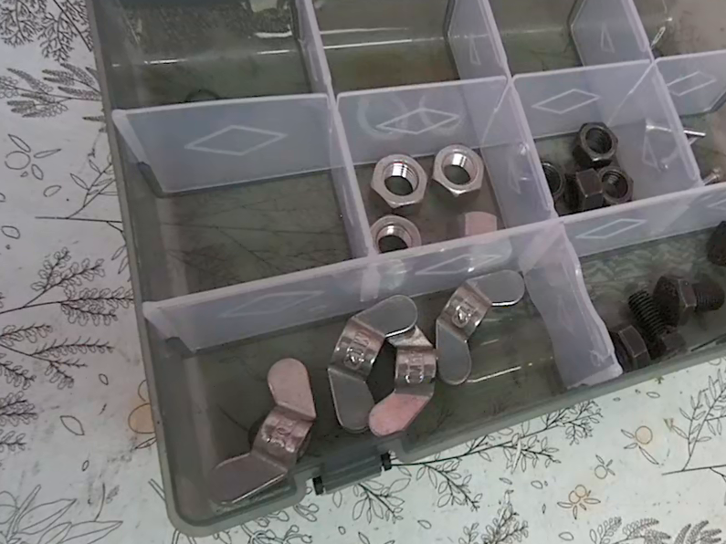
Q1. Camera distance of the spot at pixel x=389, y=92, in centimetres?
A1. 24.7

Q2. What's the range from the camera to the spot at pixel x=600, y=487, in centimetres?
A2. 25.0

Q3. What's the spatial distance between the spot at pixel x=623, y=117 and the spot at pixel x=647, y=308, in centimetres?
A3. 8.8

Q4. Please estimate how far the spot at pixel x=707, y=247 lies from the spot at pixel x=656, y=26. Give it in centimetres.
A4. 11.8

